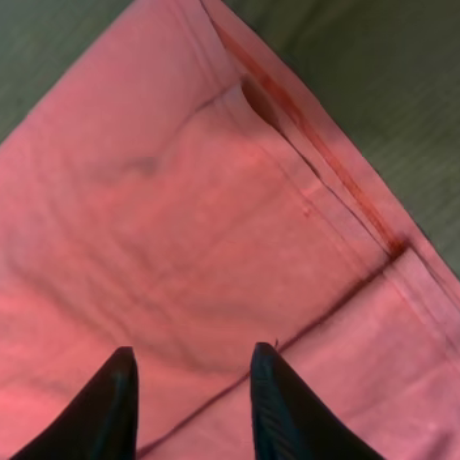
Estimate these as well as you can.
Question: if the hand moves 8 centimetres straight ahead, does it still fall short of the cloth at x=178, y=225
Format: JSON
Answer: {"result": true}

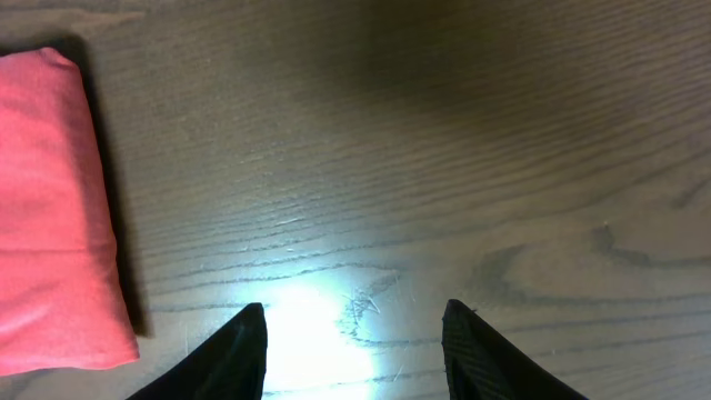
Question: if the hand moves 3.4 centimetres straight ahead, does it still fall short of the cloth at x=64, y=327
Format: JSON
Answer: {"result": true}

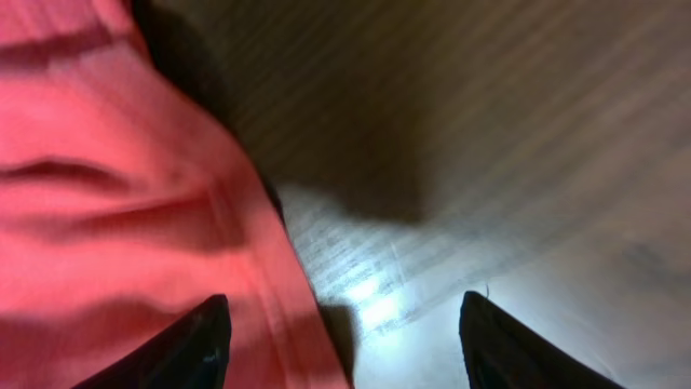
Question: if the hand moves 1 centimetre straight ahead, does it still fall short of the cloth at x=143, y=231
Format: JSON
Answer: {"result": true}

